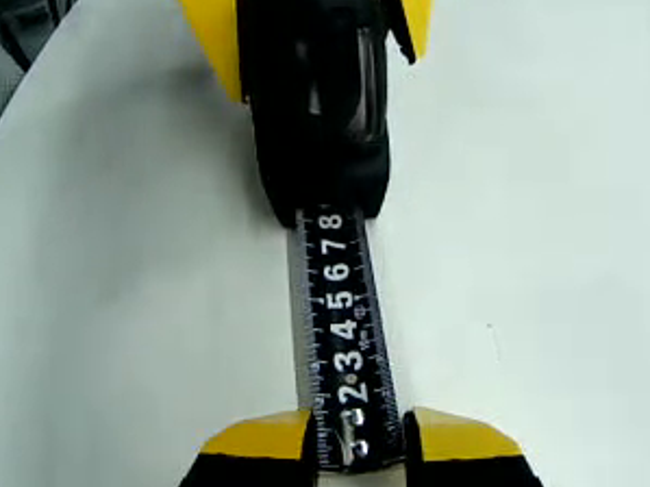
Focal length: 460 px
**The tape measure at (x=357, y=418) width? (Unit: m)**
0.023 m.

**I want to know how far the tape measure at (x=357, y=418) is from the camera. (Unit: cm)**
11.5 cm.

